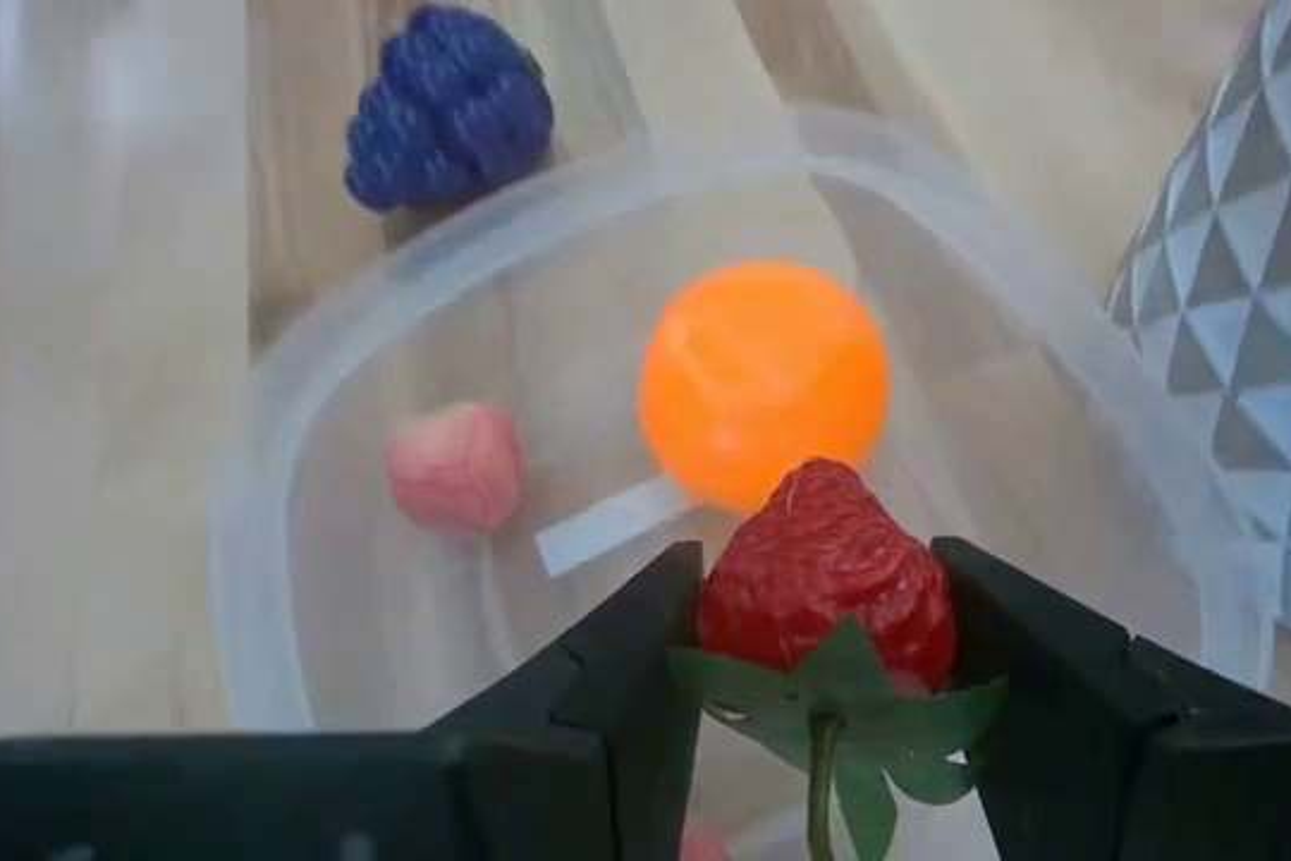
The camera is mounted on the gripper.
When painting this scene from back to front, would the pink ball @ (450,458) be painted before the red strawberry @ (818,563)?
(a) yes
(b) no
a
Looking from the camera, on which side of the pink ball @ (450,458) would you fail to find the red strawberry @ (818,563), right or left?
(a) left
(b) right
a
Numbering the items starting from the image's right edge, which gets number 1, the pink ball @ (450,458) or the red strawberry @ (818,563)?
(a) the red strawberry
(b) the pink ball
a
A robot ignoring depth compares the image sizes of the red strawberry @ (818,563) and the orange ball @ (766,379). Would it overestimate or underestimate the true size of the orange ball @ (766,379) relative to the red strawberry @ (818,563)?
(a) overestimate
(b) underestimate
b
